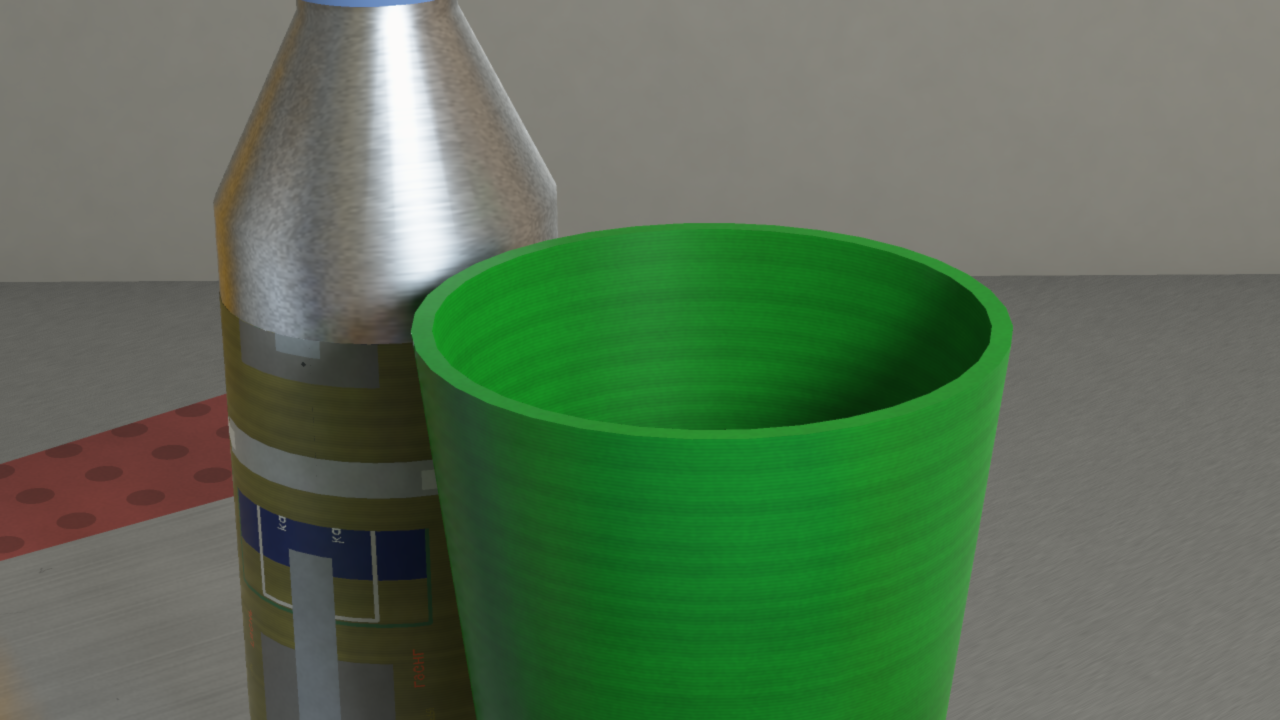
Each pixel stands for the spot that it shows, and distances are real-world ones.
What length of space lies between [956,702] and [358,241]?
1556 mm

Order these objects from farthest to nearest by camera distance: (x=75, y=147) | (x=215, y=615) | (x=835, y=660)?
1. (x=75, y=147)
2. (x=215, y=615)
3. (x=835, y=660)

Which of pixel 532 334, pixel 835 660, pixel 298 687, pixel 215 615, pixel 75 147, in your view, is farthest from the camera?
pixel 75 147

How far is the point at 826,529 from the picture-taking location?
0.347 meters

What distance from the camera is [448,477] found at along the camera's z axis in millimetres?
367

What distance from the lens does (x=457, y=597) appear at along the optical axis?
38.3 cm

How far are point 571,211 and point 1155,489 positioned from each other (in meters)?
0.751

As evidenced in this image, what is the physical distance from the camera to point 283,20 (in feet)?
8.728

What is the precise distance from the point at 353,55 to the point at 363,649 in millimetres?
99

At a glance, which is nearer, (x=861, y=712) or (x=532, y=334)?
(x=861, y=712)

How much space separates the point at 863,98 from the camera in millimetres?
2689

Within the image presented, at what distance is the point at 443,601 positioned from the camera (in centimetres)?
43.3

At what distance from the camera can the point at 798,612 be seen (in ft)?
1.154

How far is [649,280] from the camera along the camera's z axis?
0.415 metres

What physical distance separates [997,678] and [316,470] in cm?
157.3

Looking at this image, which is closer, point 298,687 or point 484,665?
point 484,665

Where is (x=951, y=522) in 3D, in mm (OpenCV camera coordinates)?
(43, 22, 363)

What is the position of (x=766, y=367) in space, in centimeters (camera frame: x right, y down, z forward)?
(2.0, 0.1, 41.9)

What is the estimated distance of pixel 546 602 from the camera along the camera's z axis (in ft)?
1.175

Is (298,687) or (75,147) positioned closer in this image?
(298,687)

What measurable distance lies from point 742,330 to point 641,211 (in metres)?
2.322

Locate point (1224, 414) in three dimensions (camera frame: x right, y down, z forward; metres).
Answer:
(0.538, 0.050, 2.410)

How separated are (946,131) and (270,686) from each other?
230.3 cm
